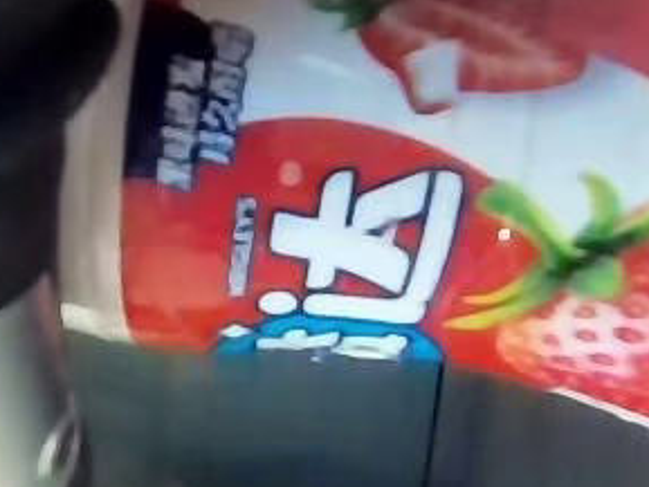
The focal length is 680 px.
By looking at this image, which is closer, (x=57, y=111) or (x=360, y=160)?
(x=57, y=111)

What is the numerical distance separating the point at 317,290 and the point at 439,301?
0.046 ft

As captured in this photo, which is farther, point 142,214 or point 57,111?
point 142,214

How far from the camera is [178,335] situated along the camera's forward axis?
8.2 cm

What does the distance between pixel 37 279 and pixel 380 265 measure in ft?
0.127

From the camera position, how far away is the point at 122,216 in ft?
0.245

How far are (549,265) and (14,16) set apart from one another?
6.3cm

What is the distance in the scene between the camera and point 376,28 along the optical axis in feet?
0.256

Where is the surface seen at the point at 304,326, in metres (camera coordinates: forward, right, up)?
(0.085, -0.003, -0.010)

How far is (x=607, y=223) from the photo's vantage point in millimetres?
83

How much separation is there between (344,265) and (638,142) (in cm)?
3.4

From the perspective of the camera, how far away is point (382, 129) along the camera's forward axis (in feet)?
0.254

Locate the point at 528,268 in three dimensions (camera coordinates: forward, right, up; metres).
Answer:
(0.084, 0.022, -0.002)

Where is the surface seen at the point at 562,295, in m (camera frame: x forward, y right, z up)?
(0.086, 0.026, -0.005)

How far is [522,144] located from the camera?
80 mm

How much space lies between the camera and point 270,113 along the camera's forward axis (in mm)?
75

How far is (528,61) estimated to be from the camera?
81mm

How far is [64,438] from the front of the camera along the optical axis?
3.19 inches

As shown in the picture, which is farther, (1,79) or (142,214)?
(142,214)

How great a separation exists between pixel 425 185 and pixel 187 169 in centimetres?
2.6
